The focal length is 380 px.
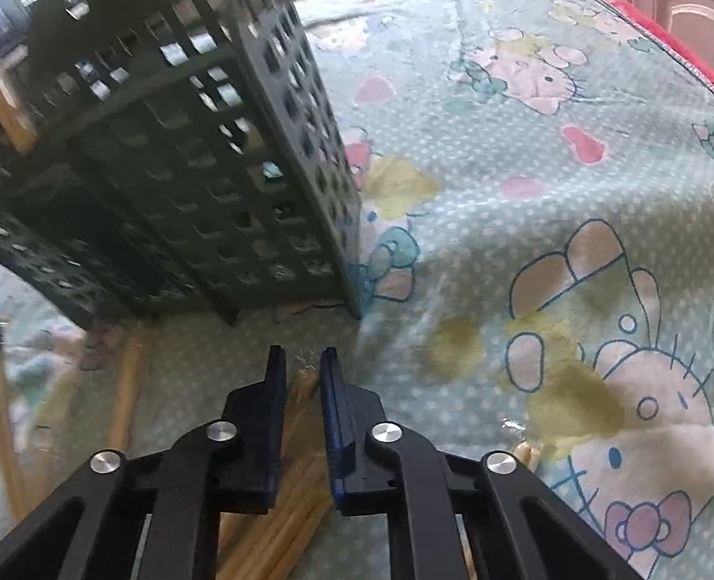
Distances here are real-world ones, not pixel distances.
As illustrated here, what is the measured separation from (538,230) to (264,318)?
119 millimetres

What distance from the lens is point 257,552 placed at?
0.102 m

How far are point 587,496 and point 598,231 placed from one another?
0.097 metres

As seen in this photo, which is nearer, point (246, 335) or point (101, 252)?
point (101, 252)

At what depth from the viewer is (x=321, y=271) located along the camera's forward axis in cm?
13.3

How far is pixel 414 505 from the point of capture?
0.060 meters

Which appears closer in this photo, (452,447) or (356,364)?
(452,447)

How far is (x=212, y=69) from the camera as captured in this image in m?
0.064

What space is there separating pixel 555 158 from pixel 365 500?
0.564 feet

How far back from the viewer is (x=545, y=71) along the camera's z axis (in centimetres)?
20.1

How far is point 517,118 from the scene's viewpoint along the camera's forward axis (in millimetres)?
182

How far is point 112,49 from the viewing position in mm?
109

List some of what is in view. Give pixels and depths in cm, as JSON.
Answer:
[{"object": "Hello Kitty tablecloth", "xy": [581, 171], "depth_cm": 15.2}, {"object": "dark green slotted utensil caddy", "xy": [196, 171], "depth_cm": 9.0}]

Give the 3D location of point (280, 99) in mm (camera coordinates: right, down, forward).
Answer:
(-17, -46, 81)

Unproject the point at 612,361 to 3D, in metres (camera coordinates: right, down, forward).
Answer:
(0.091, 0.026, 0.108)

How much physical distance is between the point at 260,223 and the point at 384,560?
11.5 centimetres

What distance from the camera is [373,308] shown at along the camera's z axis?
14.6 cm
